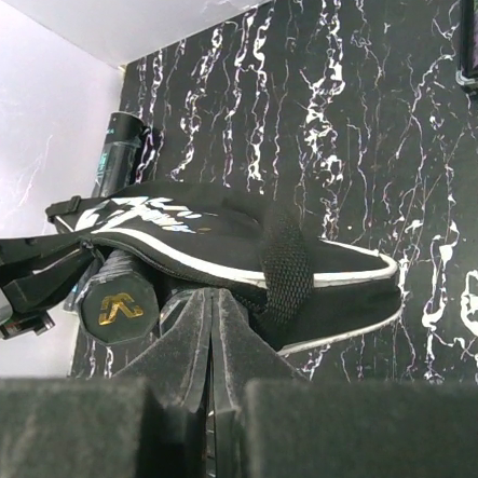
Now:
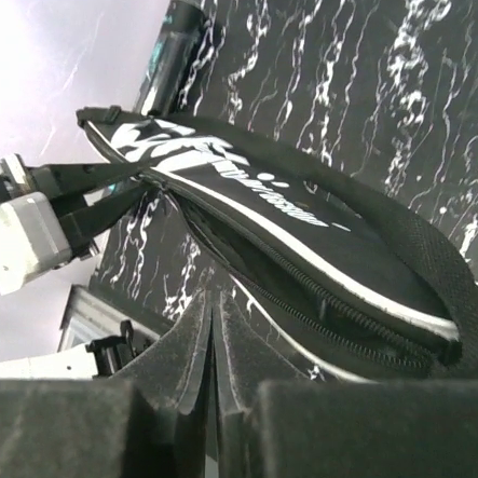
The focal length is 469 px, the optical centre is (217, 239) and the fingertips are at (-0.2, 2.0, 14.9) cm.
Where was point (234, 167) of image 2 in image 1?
[158, 213]
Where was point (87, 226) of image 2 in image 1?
[32, 292]
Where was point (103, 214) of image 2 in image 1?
[48, 280]
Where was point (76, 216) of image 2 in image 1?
[19, 283]
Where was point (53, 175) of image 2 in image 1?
out of view
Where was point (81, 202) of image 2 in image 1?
[27, 273]
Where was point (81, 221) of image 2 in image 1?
[26, 288]
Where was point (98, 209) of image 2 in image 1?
[43, 277]
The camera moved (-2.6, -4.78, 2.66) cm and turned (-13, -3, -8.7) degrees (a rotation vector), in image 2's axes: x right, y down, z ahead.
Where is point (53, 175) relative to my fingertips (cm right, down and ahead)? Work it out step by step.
In image 1: out of view, so can't triangulate
Depth by eye ≈ 30.4 cm
Right of the camera = (x − centre x) × depth ÷ focal length = (53 − 217) × 30.4 ÷ 469 = -10.6 cm
Down from the camera = (y − centre y) × depth ÷ focal length = (175 − 239) × 30.4 ÷ 469 = -4.1 cm
Offset = (right, down, depth) − fingertips = (-10.6, -4.1, 30.4) − (-0.2, 2.0, 14.9) = (-10.4, -6.1, 15.5) cm
Between the fingers? no
